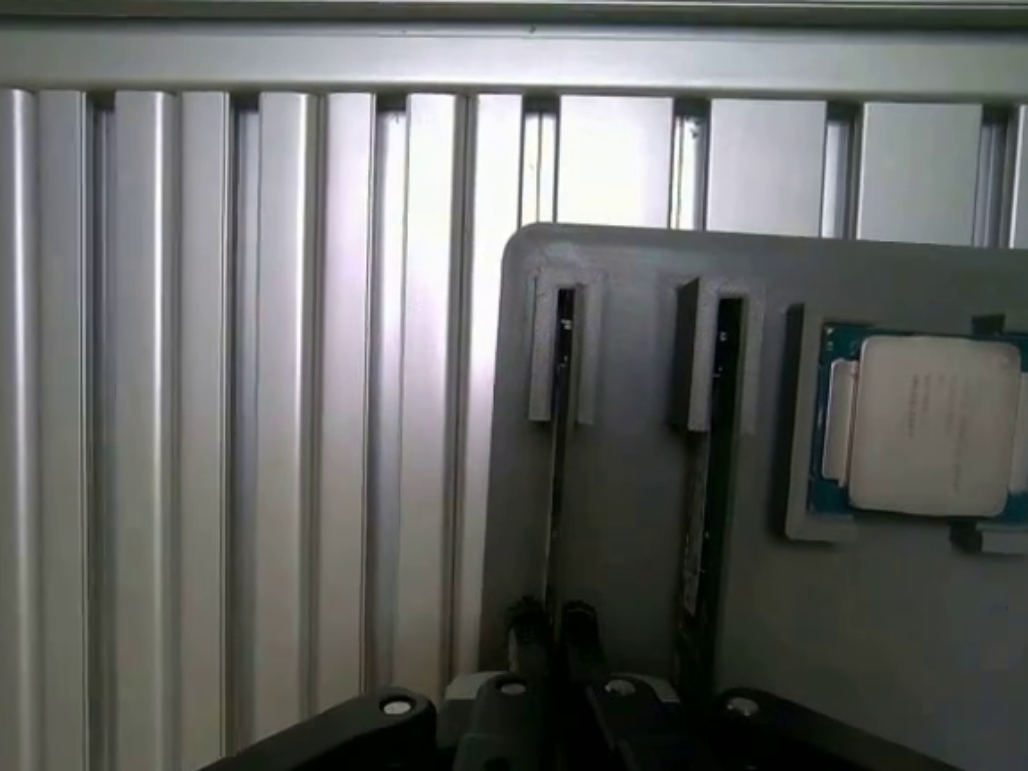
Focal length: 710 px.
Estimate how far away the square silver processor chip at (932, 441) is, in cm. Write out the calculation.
Actual size ≈ 4.1 cm
Edges: (926, 513), (942, 337)
Size in the image = sqrt((942 - 926)^2 + (513 - 337)^2) = 177 px
Distance = focal length * actual size / size in the image = 710 * 4.1 / 177 = 16.4 cm
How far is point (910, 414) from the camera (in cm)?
16.2
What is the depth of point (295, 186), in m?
0.189
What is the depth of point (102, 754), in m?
0.198
